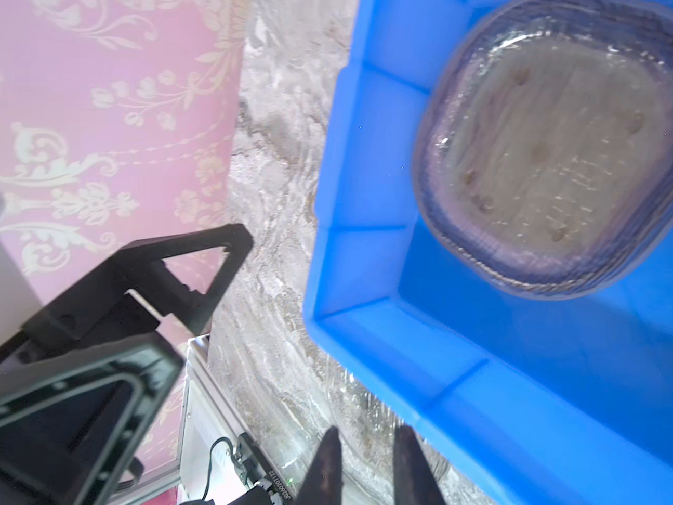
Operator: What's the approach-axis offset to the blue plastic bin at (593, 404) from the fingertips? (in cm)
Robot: 9.0 cm
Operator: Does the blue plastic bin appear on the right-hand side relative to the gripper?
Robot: yes
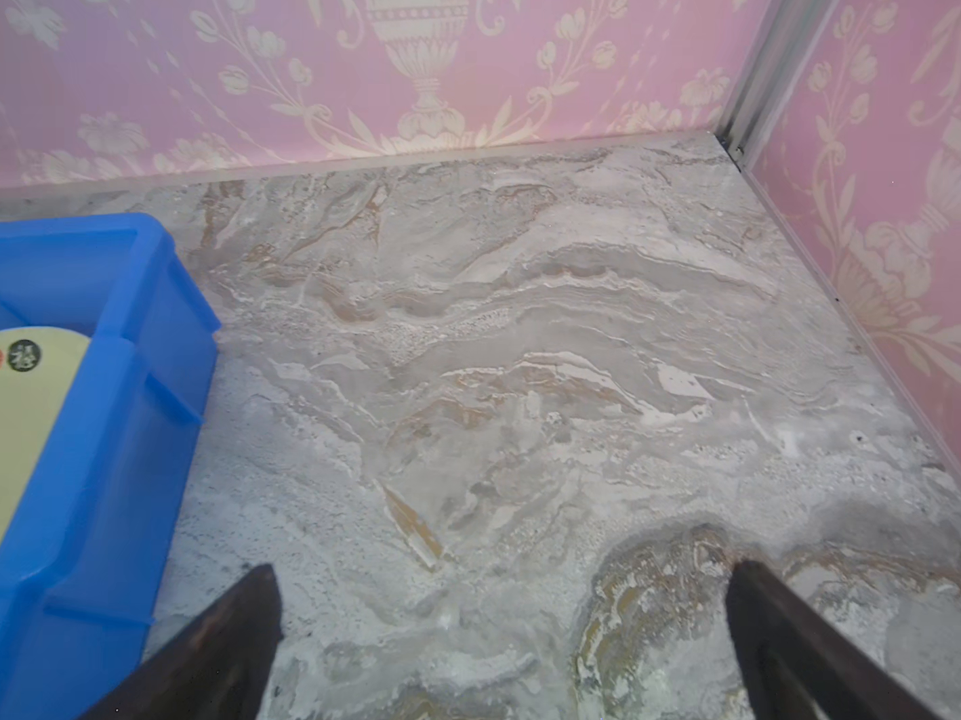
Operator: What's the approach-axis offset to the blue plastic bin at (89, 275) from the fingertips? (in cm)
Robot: 17.2 cm
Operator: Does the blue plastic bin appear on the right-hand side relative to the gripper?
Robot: no
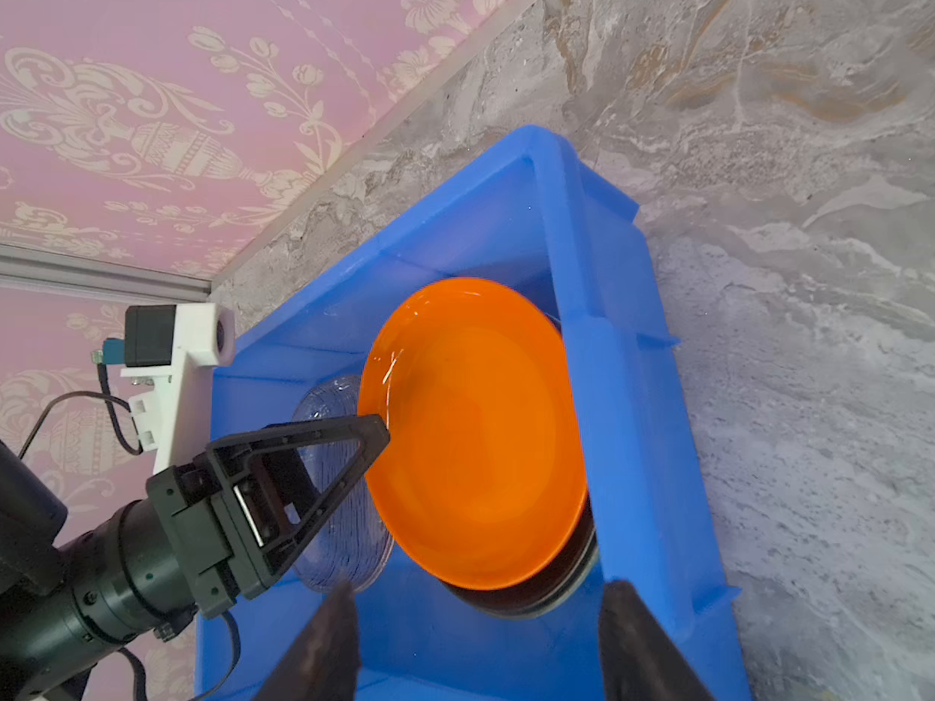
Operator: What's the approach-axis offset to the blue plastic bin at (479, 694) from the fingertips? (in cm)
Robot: 11.1 cm
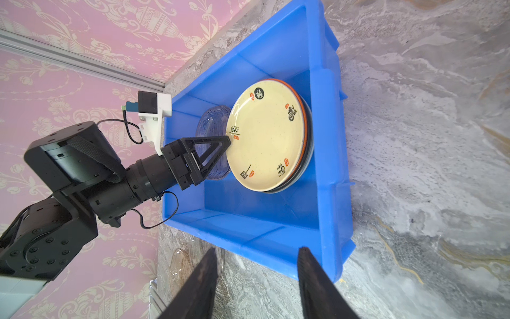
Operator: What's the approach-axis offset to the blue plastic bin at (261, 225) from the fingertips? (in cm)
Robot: 14.4 cm
